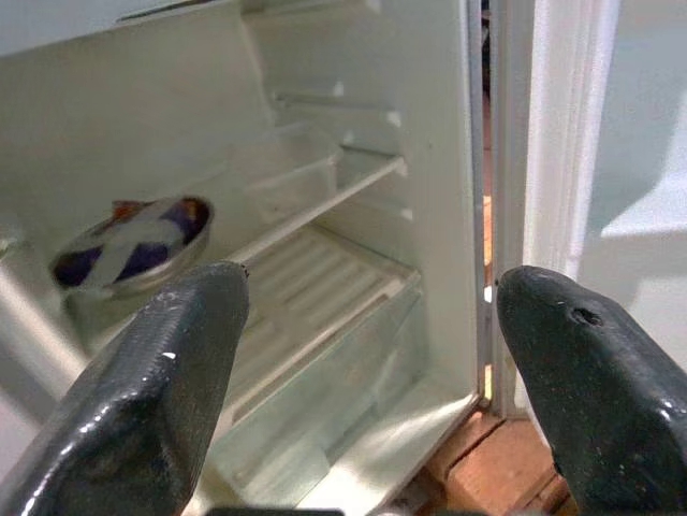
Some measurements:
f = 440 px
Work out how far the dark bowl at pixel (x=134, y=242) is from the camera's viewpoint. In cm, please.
Approximately 41.2 centimeters
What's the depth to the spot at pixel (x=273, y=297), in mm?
Approximately 618 millimeters
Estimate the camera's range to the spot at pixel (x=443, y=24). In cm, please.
Approximately 40.4 centimeters
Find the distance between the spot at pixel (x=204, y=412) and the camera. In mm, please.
Approximately 74 millimeters
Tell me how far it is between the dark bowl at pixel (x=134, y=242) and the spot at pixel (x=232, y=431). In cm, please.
Approximately 22.1 centimeters
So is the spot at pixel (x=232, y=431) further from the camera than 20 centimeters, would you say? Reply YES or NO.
YES
